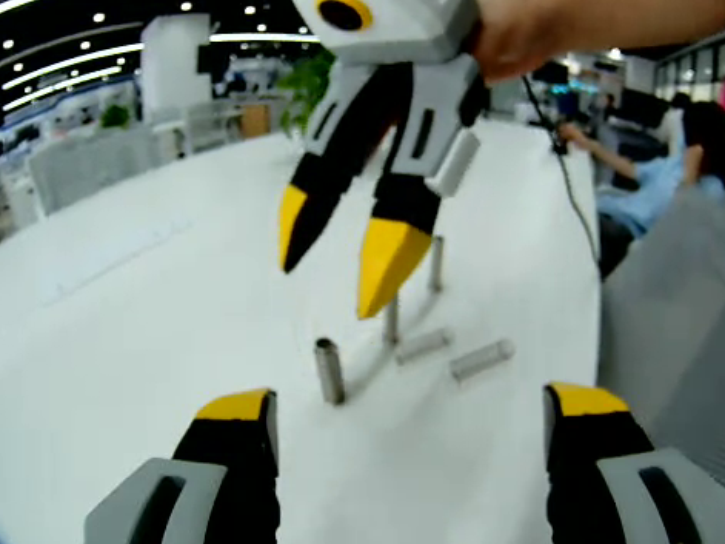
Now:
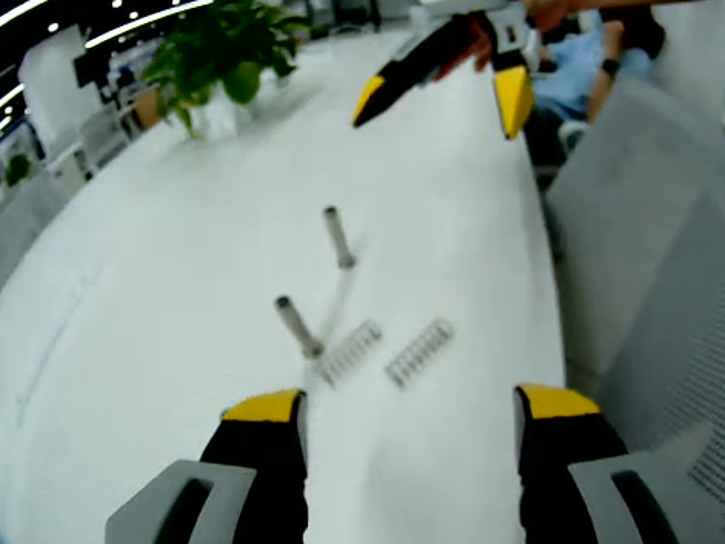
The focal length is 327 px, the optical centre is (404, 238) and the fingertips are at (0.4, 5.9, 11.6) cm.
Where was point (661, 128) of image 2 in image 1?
[700, 231]
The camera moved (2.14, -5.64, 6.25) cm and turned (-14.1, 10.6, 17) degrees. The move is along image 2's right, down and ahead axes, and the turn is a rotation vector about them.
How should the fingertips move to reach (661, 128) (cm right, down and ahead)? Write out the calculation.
Match in image 1: (700, 231)
Lens distortion: too large to triangulate
Estimated depth ~ 17.9 cm
Right of the camera ~ 19.3 cm
Down from the camera ~ -8.3 cm
From the fingertips = (right, down, depth) - fingertips = (19.3, -8.3, 17.9) - (0.4, 5.9, 11.6) = (18.9, -14.2, 6.3) cm
Would the fingertips close on that exact spot? no
